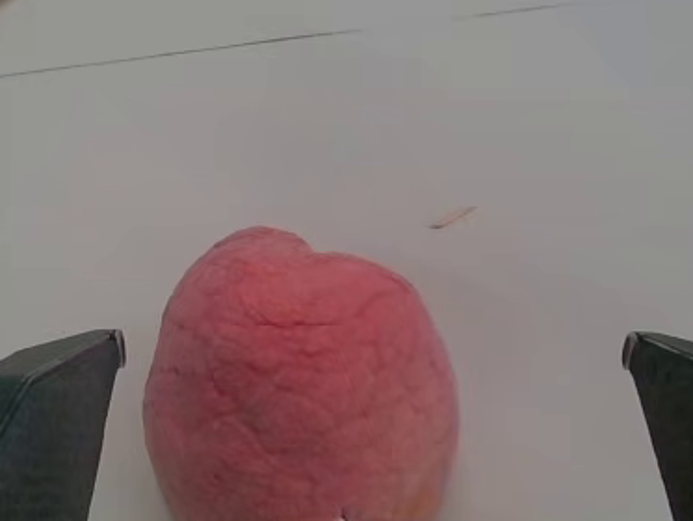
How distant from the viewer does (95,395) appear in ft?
0.28

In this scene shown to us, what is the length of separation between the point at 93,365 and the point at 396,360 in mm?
55

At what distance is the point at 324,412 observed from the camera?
0.385 feet

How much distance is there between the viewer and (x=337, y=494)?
12.0cm

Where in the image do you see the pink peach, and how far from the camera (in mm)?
(301, 410), 117 mm

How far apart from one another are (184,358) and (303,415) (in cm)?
2.3

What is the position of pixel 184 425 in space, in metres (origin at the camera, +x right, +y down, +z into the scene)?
(-0.028, 0.028, 0.124)

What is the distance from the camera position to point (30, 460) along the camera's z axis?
69 millimetres

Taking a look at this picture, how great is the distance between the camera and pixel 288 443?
0.12 m

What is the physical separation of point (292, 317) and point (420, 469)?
35 millimetres

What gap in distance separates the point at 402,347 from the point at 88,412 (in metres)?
0.06

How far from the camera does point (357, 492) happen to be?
0.395 ft

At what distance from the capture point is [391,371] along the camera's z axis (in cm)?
12.3

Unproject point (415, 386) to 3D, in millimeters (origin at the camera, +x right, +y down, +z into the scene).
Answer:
(12, 22, 127)

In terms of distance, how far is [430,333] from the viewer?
0.14 m
